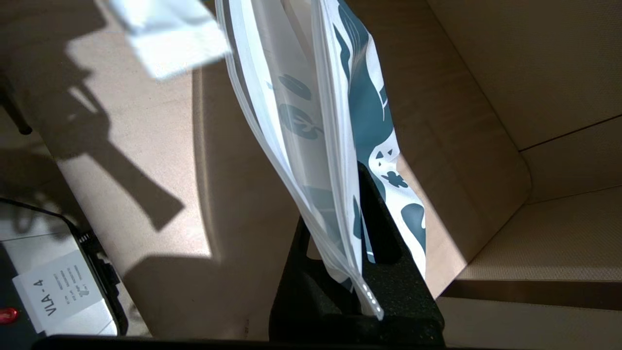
- Depth comparison between the spot at pixel (255, 178) and the spot at pixel (516, 77): which is farther?
- the spot at pixel (516, 77)
- Check whether the distance from the camera to the spot at pixel (460, 264) is below 0.14 m.
- no
- How far does the spot at pixel (561, 219) sit from the spot at pixel (59, 200)?
- 1.017 m
- How far does the camera sit from the spot at pixel (561, 219)?
- 0.250 m
- For this image, determine the depth of the spot at pixel (59, 200).
- 0.796 m
